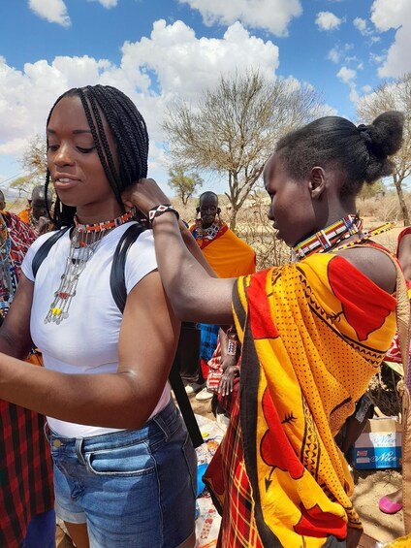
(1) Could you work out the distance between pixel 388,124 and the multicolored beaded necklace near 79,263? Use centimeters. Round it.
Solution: Straight line: 78 cm.
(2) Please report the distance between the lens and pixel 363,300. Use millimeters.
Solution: Approximately 1125 mm.
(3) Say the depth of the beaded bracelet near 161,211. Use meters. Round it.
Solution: About 1.23 m.
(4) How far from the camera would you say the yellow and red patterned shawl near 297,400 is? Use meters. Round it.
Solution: Approximately 1.12 m.
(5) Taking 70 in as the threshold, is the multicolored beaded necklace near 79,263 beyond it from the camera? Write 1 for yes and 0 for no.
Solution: 0
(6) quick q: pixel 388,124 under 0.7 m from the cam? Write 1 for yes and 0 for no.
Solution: 0
